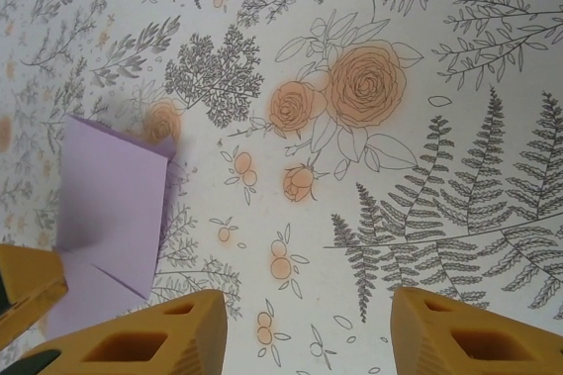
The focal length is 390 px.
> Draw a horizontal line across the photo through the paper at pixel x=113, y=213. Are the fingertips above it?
no
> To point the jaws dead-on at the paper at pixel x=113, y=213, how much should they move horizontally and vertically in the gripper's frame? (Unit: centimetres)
13.6 cm left and 7.7 cm down
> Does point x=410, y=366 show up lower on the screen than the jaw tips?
yes
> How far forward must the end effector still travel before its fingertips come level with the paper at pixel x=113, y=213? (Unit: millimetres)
160 mm
